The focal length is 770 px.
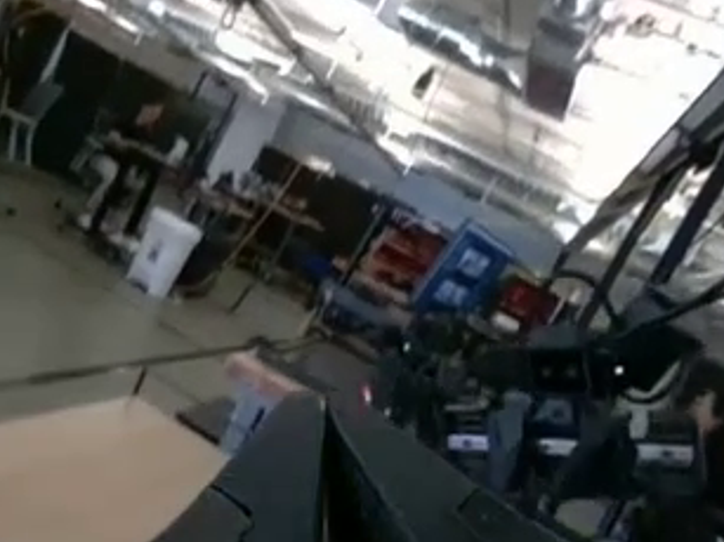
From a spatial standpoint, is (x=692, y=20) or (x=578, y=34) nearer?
(x=692, y=20)

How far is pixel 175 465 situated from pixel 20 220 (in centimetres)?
519.4

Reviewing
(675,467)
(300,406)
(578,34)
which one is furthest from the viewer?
(578,34)

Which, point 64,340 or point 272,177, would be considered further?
point 272,177

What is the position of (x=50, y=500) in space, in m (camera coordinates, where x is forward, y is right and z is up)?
(0.495, -0.213, -0.158)

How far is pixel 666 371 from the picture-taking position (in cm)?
64.4

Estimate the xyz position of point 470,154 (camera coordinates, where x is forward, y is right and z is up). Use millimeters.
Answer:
(5184, 690, 764)

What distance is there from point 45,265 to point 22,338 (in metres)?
1.463

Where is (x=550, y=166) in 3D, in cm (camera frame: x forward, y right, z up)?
(514.5, 119.1, 67.3)

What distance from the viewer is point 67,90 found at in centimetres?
517.0

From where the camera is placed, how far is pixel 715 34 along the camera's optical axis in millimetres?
3874

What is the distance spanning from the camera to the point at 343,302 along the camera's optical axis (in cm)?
348.8

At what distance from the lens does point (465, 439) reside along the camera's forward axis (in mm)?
612

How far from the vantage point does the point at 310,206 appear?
520.8 cm

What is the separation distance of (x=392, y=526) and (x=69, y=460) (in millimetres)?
552

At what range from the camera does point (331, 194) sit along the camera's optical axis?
5.198 metres

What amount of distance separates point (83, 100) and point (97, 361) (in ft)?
7.141

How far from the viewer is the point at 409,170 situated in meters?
5.205

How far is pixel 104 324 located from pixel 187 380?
2.737ft

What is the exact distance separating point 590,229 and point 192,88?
2.766m

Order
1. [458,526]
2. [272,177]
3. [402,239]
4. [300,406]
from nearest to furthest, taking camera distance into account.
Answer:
[458,526] → [300,406] → [402,239] → [272,177]

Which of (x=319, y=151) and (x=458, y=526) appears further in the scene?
(x=319, y=151)

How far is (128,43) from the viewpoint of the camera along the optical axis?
5.152 m
